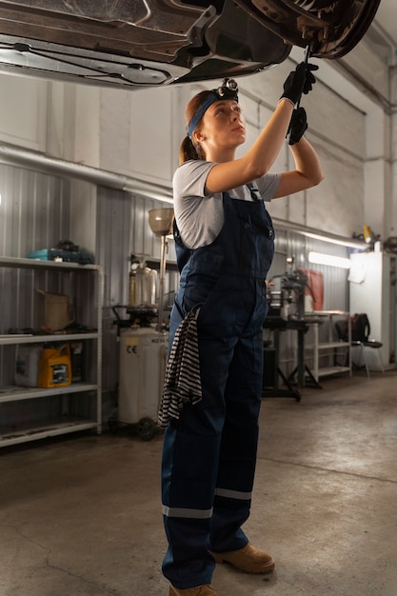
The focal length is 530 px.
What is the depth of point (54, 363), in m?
3.94
